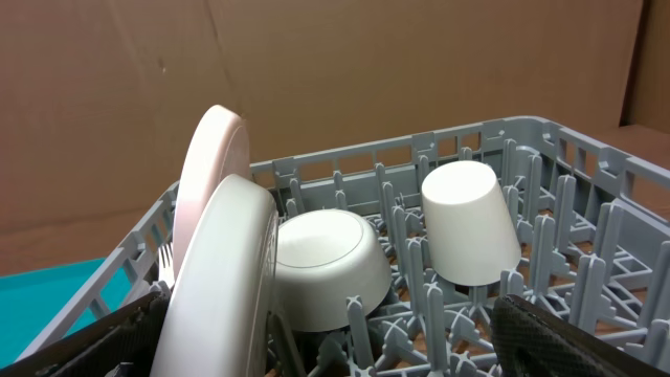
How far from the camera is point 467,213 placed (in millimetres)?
253

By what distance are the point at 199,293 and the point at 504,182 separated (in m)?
0.426

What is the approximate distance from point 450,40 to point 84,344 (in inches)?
23.46

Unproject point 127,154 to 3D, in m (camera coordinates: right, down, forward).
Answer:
(-0.371, -0.059, 0.611)

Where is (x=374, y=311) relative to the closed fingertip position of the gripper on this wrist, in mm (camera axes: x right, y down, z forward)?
(37, 72, 198)

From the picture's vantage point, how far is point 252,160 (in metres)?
0.620

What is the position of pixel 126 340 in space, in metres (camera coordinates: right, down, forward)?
(-0.046, 0.034, 0.074)

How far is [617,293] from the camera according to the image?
28.4cm

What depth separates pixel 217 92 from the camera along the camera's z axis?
56.8 centimetres

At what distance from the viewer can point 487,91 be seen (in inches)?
22.76

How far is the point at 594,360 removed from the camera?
0.197 ft

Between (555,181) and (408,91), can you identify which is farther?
(408,91)

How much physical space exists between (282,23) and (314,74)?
9.1cm

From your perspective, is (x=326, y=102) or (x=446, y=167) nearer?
(x=446, y=167)

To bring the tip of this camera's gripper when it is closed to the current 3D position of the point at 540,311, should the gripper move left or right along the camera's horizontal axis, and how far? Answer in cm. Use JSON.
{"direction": "right", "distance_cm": 4.9}

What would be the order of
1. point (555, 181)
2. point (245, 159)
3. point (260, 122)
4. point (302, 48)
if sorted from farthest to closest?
point (260, 122) > point (302, 48) > point (555, 181) > point (245, 159)

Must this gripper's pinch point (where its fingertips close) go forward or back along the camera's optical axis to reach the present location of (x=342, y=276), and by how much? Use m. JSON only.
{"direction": "forward", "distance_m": 0.156}

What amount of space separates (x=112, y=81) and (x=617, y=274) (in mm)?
716

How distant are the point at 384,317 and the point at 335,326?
0.053m

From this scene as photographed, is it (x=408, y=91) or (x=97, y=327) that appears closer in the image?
(x=97, y=327)

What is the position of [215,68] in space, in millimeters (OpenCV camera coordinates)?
(-191, -193, 552)

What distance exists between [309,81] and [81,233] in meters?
0.493

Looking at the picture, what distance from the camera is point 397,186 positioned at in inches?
18.47

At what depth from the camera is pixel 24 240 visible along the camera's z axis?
62.6 cm

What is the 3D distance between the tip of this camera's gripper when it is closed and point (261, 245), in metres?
0.037

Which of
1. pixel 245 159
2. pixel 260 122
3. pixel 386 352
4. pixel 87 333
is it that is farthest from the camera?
pixel 260 122

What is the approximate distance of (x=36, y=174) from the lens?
627 millimetres
